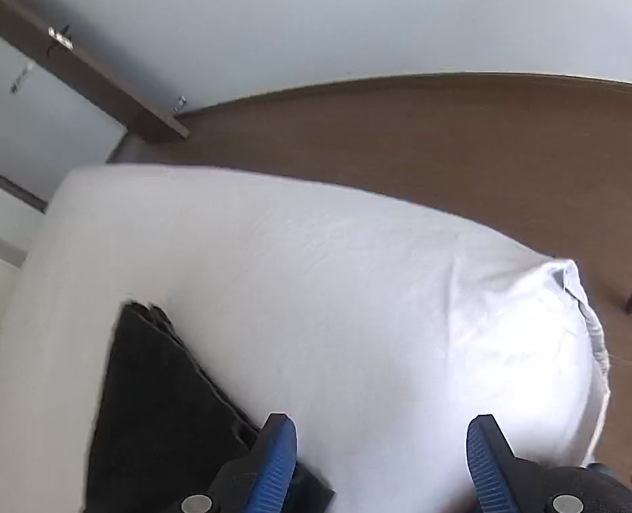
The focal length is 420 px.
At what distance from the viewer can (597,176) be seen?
0.893m

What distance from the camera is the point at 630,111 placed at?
90.2 cm

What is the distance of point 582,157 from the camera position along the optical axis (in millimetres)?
941

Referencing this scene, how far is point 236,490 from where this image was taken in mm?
76

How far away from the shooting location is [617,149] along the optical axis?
0.886 metres

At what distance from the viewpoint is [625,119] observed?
90.3 cm

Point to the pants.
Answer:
[162, 395]

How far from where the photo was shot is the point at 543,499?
61 millimetres

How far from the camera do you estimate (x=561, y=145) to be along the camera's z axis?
99.3cm
